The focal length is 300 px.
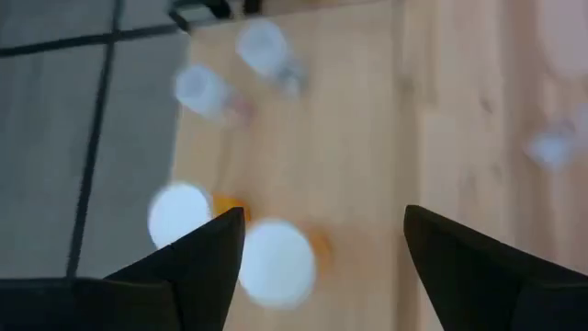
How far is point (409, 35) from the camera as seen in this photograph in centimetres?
37.9

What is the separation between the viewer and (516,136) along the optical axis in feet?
1.057

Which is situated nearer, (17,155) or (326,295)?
(326,295)

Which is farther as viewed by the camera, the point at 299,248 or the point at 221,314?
the point at 299,248

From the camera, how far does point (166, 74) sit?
1391 millimetres

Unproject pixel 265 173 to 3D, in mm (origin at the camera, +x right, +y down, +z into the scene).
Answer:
(-26, 4, 243)

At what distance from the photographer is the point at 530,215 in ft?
1.003

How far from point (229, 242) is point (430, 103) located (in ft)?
1.112

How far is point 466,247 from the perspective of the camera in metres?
0.072

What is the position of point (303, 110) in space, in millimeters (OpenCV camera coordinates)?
(6, -47, 243)

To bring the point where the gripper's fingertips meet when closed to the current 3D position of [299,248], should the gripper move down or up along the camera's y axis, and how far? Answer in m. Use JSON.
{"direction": "down", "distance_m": 0.023}

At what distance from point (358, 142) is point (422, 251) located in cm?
14.0

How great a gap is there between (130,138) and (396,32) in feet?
4.716

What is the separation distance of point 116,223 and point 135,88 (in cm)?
64.6

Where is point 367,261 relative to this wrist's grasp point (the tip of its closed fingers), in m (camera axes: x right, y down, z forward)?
(0.039, 0.046, 0.097)

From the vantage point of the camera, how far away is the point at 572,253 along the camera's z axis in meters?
0.290

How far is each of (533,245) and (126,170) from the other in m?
1.475

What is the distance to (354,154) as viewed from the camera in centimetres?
22.4

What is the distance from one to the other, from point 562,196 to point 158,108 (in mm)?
1440

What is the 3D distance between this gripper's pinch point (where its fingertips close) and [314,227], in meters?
0.116

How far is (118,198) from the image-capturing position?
1345 mm

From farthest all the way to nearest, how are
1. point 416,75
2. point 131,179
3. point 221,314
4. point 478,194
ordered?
1. point 131,179
2. point 416,75
3. point 478,194
4. point 221,314

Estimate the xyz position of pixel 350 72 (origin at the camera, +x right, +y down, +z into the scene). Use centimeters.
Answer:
(4.3, -7.7, 23.7)

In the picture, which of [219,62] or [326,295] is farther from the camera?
[219,62]

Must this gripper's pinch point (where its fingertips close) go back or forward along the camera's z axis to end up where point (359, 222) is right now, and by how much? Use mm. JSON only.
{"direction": "forward", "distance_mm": 104}

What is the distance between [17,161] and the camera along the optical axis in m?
1.583

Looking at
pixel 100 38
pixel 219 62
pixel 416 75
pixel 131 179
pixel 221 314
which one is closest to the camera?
pixel 221 314
